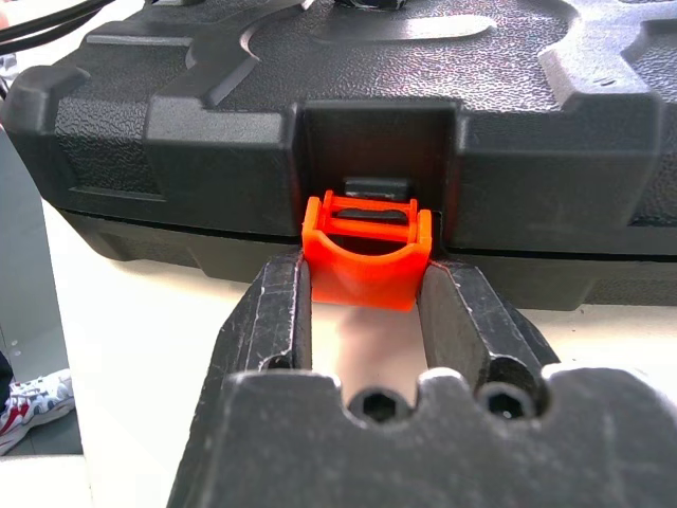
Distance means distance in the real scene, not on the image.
how far away is the spot at pixel (515, 238) from the spot at pixel (653, 300)
Roughly is fine. Spell it out.
fifty-one millimetres
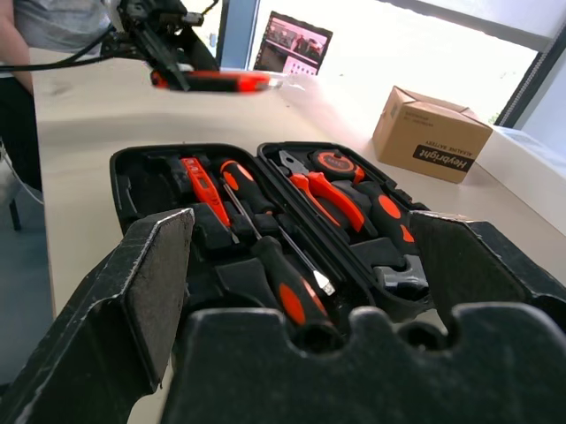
how far away is the spot at pixel (81, 206) from the spot at pixel (192, 34)
Roughly is fine. Spell it out.
two hundred ten millimetres
